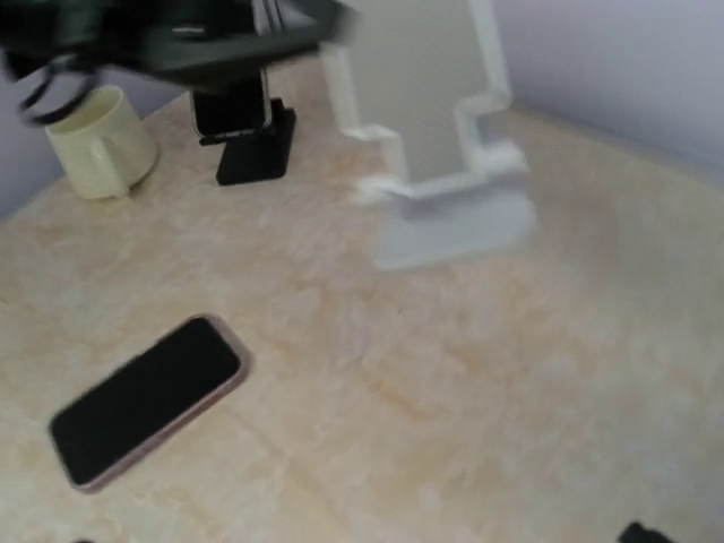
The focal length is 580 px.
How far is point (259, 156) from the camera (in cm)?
57.1
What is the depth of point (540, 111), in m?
0.59
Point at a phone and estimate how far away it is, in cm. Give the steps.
Position in the image: (127, 415)
Opposite edges: (61, 463), (234, 338)
Apparent size = √((234 - 61)² + (463 - 338)²) = 213 px
Actual size ≈ 15.5 cm
Distance = focal length · actual size / apparent size = 580 · 15.5 / 213 = 42.2 cm
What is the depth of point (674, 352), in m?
0.35
